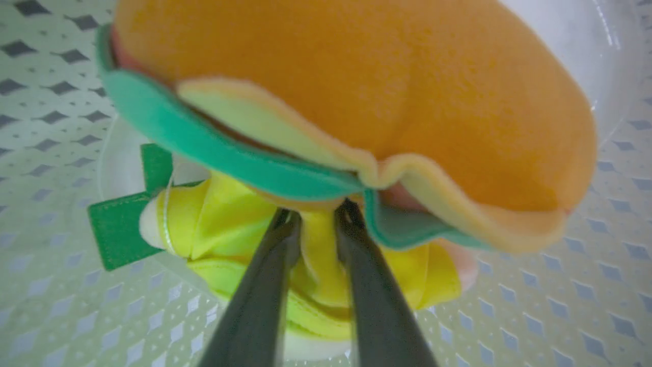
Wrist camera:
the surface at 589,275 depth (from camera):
16.1 centimeters.
